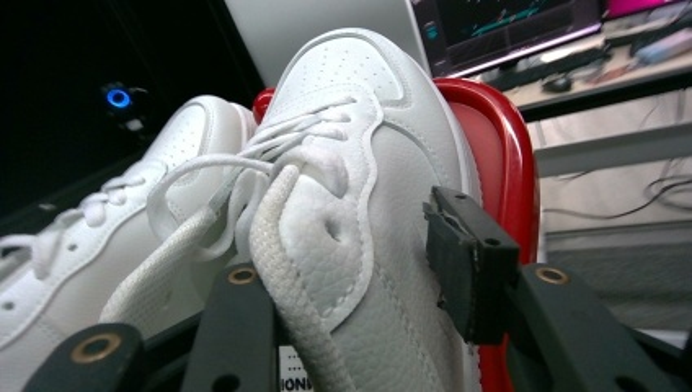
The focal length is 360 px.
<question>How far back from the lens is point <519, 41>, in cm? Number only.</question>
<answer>134.3</answer>
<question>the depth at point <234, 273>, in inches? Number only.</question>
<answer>3.1</answer>
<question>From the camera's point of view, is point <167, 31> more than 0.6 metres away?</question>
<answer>Yes</answer>
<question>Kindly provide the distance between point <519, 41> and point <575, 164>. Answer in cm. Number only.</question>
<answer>57.5</answer>
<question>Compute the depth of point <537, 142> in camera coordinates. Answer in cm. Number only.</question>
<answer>156.6</answer>
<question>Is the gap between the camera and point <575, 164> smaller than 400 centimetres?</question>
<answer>Yes</answer>
